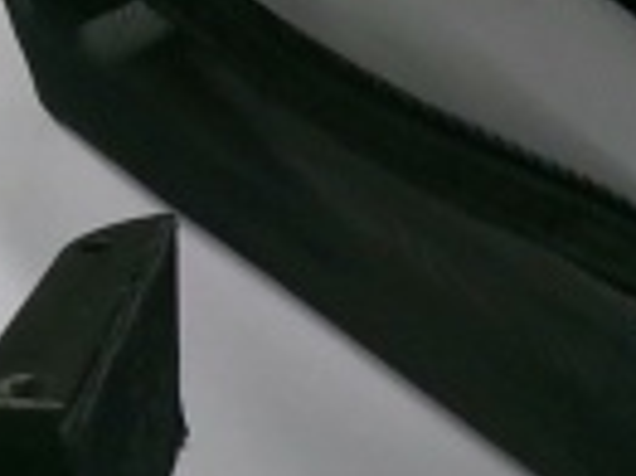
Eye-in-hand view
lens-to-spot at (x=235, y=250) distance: 25.2 centimetres
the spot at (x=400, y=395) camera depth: 23.2 centimetres
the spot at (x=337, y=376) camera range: 23.5 centimetres
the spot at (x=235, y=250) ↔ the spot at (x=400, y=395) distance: 5.3 centimetres
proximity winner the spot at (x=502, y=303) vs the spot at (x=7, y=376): The spot at (x=7, y=376)
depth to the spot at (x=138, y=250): 9.4 centimetres
